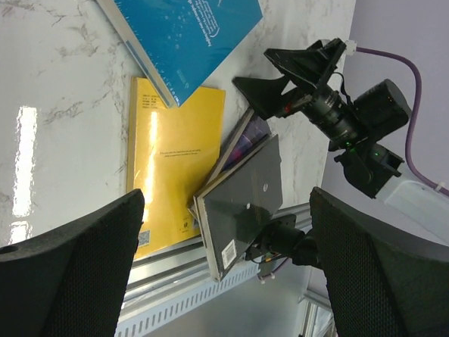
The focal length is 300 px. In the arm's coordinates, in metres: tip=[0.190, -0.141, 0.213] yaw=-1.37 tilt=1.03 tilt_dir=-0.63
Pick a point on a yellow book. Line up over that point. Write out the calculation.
Yellow book: pixel (173, 151)
Where the gripper would land: (54, 141)
Gap right in the image: about 0.132 m
Gap up in the image: about -0.034 m
Image right, in the arm's axes = (cos(yaw), sin(yaw)) = (cos(-1.37), sin(-1.37)) = (0.199, -0.980)
Image up, in the arm's axes = (-sin(yaw), cos(yaw)) = (0.980, 0.199)
Move = gap right * image right + gap up * image up = 0.132 * (0.199, -0.980) + (-0.034) * (0.980, 0.199) = (-0.007, -0.136) m
Target = tip + move = (0.190, -0.141) + (-0.007, -0.136) = (0.183, -0.277) m
Length of the move = sqrt((-0.007)^2 + (-0.136)^2) = 0.136 m
Lined up to begin with (within 0.02 m)? 0.136 >= 0.02, so no
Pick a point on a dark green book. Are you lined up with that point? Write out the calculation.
Dark green book: pixel (239, 202)
Where the gripper would land: (54, 141)
Gap right in the image: about 0.225 m
Gap up in the image: about -0.126 m
Image right, in the arm's axes = (cos(yaw), sin(yaw)) = (cos(-1.37), sin(-1.37)) = (0.199, -0.980)
Image up, in the arm's axes = (-sin(yaw), cos(yaw)) = (0.980, 0.199)
Move = gap right * image right + gap up * image up = 0.225 * (0.199, -0.980) + (-0.126) * (0.980, 0.199) = (-0.079, -0.246) m
Target = tip + move = (0.190, -0.141) + (-0.079, -0.246) = (0.111, -0.387) m
Length of the move = sqrt((-0.079)^2 + (-0.246)^2) = 0.258 m
Lined up (within 0.02 m)? 0.258 >= 0.02, so no
